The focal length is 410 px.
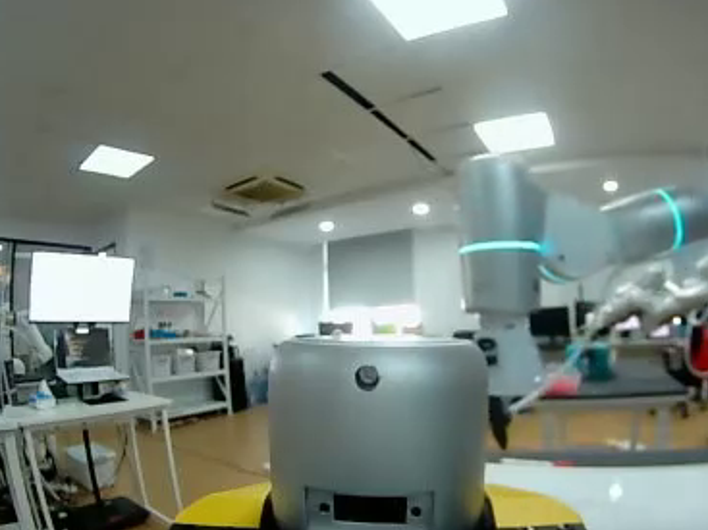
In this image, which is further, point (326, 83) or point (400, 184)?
point (400, 184)

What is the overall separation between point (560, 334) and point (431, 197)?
2247 mm

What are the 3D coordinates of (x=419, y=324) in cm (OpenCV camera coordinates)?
(86.1, 78.4, 529.3)

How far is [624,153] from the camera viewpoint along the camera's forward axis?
328.7cm

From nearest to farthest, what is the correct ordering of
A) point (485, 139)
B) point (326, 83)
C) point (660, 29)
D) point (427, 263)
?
point (660, 29)
point (326, 83)
point (485, 139)
point (427, 263)

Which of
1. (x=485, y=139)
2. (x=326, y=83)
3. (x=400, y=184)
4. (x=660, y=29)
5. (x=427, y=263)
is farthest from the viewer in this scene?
(x=427, y=263)

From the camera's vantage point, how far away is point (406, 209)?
5.01 meters

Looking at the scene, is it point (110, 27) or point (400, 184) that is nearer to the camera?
point (110, 27)

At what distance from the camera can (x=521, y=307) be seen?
0.43 metres

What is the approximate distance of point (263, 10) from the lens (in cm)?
182.3

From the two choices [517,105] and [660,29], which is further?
[517,105]

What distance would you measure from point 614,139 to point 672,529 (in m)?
3.67

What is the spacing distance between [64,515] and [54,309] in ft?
3.77

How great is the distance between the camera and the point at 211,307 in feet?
16.89

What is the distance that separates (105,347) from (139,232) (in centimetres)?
299.0

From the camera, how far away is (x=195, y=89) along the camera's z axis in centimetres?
246.0

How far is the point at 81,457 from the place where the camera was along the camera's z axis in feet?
6.79

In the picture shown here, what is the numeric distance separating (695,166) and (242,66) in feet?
14.23

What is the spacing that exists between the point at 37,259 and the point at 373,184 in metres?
3.51

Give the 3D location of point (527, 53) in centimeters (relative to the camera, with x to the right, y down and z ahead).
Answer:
(103.6, -136.0, 214.2)

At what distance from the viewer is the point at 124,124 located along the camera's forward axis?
2.72m

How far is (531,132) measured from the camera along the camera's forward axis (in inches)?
123.00

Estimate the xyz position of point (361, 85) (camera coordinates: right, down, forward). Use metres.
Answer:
(0.034, -1.228, 2.604)
